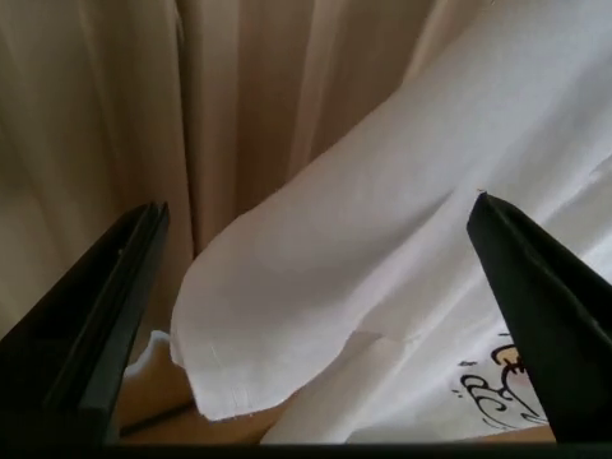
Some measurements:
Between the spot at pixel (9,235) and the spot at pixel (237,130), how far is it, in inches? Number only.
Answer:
17.4
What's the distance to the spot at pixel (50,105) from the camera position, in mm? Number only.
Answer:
548
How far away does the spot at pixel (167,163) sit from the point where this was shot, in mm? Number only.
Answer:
685
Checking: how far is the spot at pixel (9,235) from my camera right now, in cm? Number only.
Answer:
69.6
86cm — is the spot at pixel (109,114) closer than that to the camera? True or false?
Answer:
true
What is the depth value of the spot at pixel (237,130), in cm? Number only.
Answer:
75.9
